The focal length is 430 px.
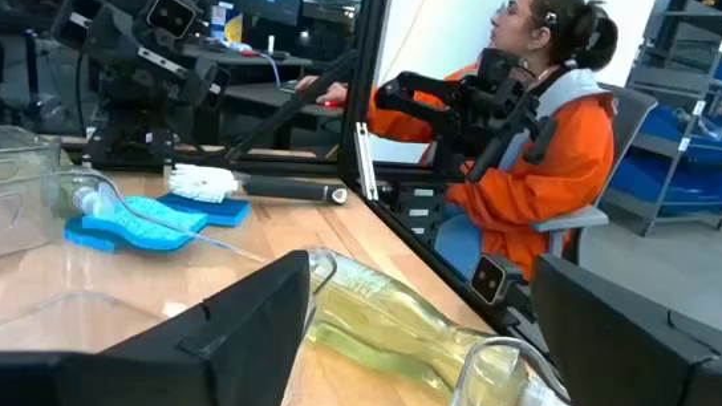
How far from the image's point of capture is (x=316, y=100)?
861mm

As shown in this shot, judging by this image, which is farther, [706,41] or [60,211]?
[706,41]

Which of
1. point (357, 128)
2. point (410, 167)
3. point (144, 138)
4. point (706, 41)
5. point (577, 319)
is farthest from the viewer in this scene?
point (706, 41)

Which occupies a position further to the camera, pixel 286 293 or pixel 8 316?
pixel 8 316

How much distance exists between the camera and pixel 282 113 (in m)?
0.766

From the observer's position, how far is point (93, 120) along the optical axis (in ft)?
2.245

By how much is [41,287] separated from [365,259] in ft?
1.088

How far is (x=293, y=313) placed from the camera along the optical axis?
92 mm

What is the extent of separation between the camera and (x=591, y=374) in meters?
0.080

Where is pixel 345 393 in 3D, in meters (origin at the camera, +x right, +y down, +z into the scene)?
(-0.011, 0.147, 0.335)

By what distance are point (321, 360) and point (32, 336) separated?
22.1 centimetres

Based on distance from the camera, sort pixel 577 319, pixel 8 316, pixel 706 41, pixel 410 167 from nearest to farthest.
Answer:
1. pixel 577 319
2. pixel 8 316
3. pixel 410 167
4. pixel 706 41

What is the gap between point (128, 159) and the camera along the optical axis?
681 mm

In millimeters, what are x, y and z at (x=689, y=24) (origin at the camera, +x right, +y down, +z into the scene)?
(2541, -1382, 3137)

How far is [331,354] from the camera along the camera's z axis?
0.374 meters

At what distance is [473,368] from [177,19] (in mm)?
522

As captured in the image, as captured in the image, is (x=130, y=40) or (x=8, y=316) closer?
(x=8, y=316)

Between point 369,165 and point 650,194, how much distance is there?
3.271 meters

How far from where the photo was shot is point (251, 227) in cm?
58.9

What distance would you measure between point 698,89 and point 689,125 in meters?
0.268

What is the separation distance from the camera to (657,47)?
129.62 inches

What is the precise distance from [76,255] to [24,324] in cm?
11.3

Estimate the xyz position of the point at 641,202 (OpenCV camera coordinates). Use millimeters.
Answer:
(2217, -5, 3260)
